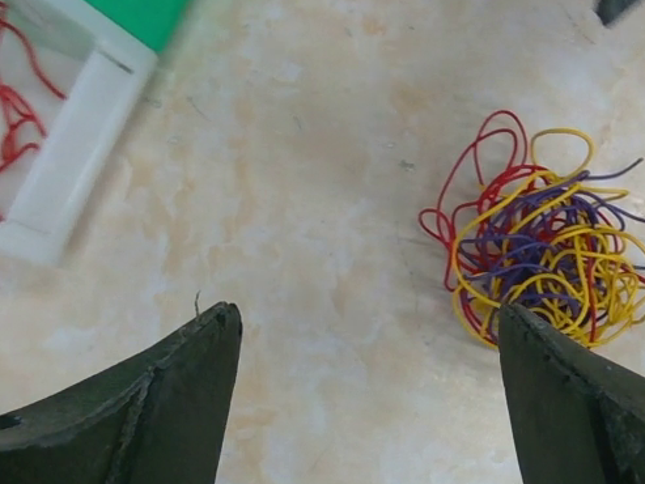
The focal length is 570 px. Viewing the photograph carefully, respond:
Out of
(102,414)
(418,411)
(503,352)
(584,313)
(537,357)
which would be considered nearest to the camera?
(102,414)

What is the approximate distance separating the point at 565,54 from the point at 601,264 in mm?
135

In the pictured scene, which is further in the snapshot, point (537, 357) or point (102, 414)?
point (537, 357)

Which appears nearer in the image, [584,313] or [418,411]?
[584,313]

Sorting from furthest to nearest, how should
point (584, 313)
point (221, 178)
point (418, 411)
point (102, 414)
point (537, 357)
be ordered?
1. point (221, 178)
2. point (418, 411)
3. point (584, 313)
4. point (537, 357)
5. point (102, 414)

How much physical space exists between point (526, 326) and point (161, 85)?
0.871 ft

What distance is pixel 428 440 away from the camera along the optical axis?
28.7cm

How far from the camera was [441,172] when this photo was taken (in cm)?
30.9

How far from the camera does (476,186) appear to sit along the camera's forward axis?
0.306 meters

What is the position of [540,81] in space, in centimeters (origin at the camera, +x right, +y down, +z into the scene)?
(12.5, -9.2, 31.4)

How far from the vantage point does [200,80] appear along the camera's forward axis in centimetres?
32.4

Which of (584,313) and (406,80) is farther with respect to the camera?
(406,80)

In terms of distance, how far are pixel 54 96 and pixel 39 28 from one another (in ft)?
0.125

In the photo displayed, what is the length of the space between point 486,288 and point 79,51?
0.809ft

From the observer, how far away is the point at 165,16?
296 mm

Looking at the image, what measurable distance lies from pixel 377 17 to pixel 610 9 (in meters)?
0.174

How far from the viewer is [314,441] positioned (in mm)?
290

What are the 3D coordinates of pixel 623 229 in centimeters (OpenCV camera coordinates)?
(16.3, -0.7, 29.4)

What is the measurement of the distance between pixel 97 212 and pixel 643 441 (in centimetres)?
29.8

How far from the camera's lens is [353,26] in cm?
32.5

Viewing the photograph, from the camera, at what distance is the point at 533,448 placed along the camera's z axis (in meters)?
0.113

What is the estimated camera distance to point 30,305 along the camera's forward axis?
30.9cm

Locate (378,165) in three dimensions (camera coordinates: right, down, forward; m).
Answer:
(0.032, -0.042, 0.311)
